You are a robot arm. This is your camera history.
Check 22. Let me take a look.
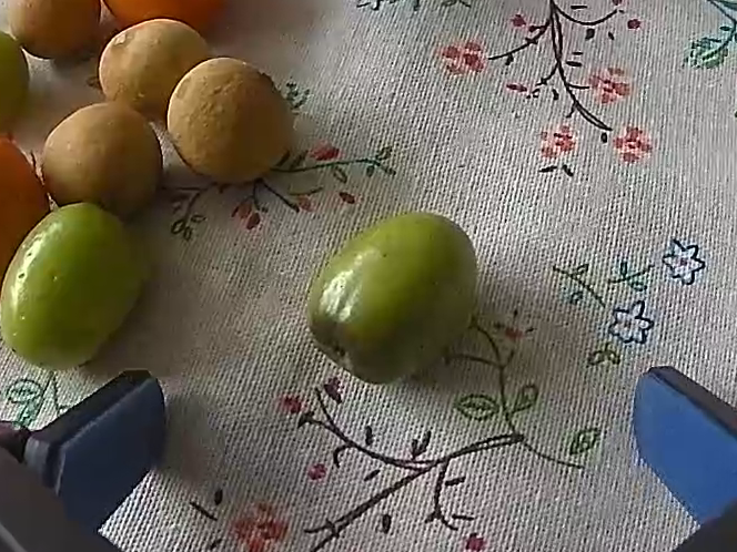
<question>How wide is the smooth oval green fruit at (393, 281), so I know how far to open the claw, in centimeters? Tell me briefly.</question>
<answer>It's about 3.3 cm across.</answer>
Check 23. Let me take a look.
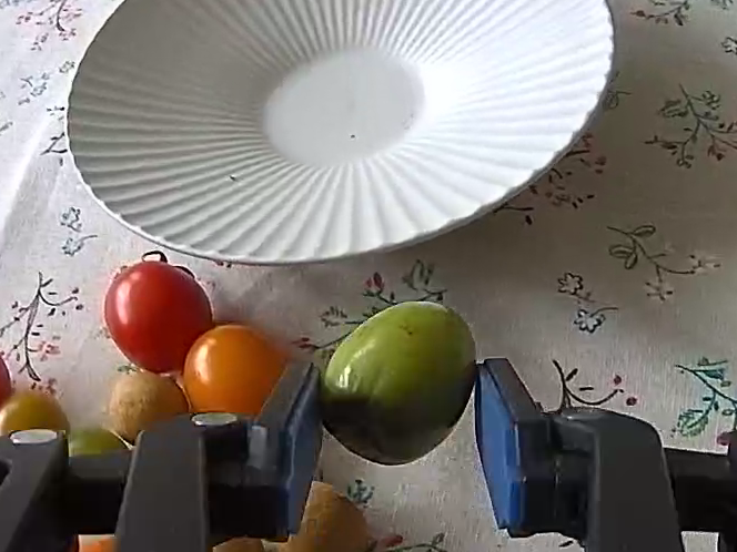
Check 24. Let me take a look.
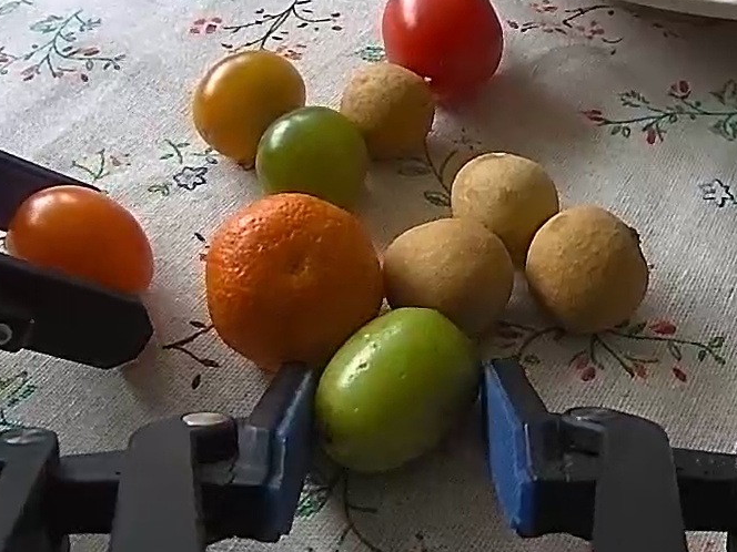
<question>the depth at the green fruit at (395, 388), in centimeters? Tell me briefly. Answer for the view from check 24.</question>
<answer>The depth is 13.2 cm.</answer>
